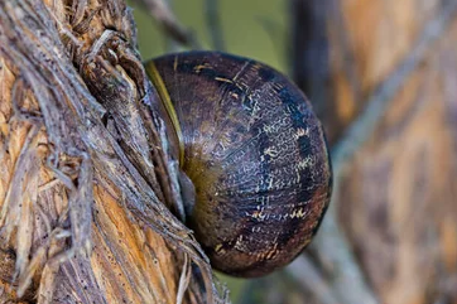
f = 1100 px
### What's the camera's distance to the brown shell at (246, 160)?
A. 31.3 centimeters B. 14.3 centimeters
B

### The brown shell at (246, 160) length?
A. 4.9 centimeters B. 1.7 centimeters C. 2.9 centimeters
C

